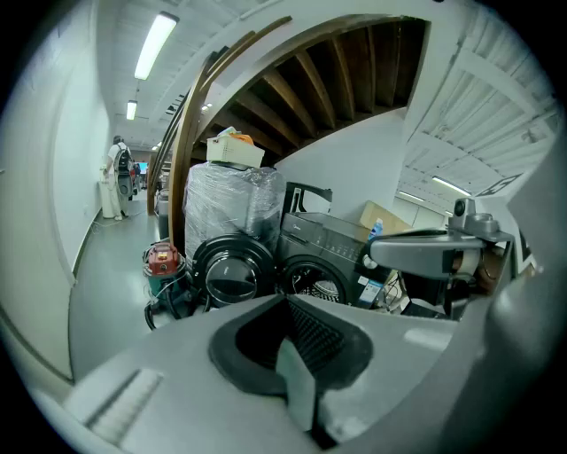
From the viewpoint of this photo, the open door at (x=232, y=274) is 62.4 cm away.
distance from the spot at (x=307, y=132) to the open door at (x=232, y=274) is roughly 168.7 cm
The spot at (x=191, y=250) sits 88.1 cm from the camera.
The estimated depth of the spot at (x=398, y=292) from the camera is 80.7 cm.
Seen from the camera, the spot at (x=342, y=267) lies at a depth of 55.8 cm.
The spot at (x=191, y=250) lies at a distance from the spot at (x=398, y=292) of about 163.5 cm.
